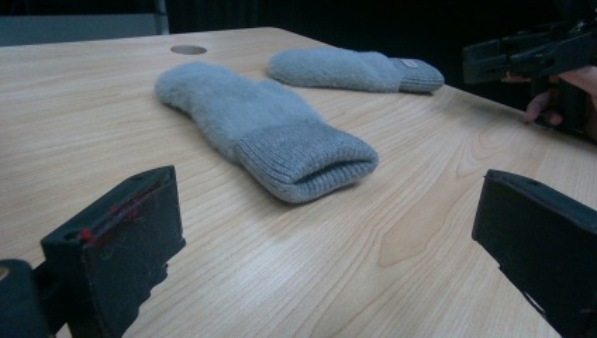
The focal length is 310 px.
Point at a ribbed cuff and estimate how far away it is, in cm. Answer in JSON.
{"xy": [306, 158], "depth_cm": 19.3}
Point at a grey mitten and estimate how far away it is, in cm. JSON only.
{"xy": [268, 133], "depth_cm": 21.1}
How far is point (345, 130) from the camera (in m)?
0.294
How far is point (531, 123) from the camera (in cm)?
37.1
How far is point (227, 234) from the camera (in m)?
0.172
